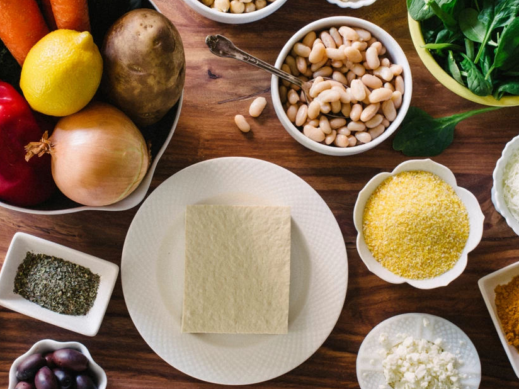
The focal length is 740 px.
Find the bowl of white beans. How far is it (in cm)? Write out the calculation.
Location: (341, 85)
Opposite edges: (303, 145), (380, 28)
Size in pixels = sqrt((380 - 303)**2 + (145 - 28)**2) = 140 px
Actual size ~ 13.7 cm
Depth = focal length * actual size / size in pixels = 740 * 13.7 / 140 = 72.4 cm
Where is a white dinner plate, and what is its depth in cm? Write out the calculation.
Location: (167, 271)
Opposite edges: (122, 253), (344, 289)
Size in pixels = sqrt((344 - 122)**2 + (289 - 253)**2) = 225 px
Actual size ~ 22.2 cm
Depth = focal length * actual size / size in pixels = 740 * 22.2 / 225 = 73.0 cm
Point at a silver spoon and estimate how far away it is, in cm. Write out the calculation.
Location: (245, 56)
Opposite edges: (206, 37), (341, 116)
Size in pixels = sqrt((341 - 206)**2 + (116 - 37)**2) = 156 px
Actual size ~ 15.0 cm
Depth = focal length * actual size / size in pixels = 740 * 15.0 / 156 = 71.2 cm
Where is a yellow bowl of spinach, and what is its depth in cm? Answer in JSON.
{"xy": [502, 14], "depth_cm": 66.8}
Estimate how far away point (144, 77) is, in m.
0.61
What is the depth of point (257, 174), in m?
0.73
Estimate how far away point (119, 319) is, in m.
0.74
